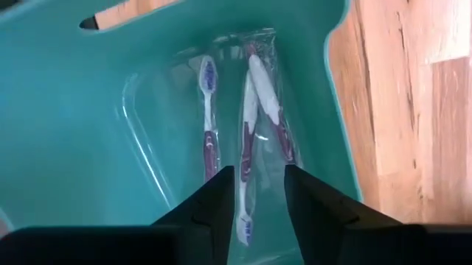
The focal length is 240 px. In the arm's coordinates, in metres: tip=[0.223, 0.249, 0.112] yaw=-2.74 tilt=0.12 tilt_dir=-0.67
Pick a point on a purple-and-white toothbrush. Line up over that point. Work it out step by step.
Purple-and-white toothbrush: at (262, 84)
Spot straight below the gripper: (260, 123)
Error right in the image ≈ 0.001 m
Error up in the image ≈ 0.034 m
Image right, in the arm's axes = (cos(yaw), sin(yaw)) = (cos(-2.74), sin(-2.74)) = (-0.920, -0.391)
Image up, in the arm's axes = (-sin(yaw), cos(yaw)) = (0.391, -0.920)
Move = error right · image right + error up · image up = 0.001 · (-0.920, -0.391) + 0.034 · (0.391, -0.920) = (0.012, -0.032) m
Target = tip + move = (0.223, 0.249) + (0.012, -0.032) = (0.235, 0.217) m
Distance to move = √(0.012² + (-0.032)²) = 0.034 m
Lined up before the move (within 0.02 m)? 0.034 ≥ 0.02, so no
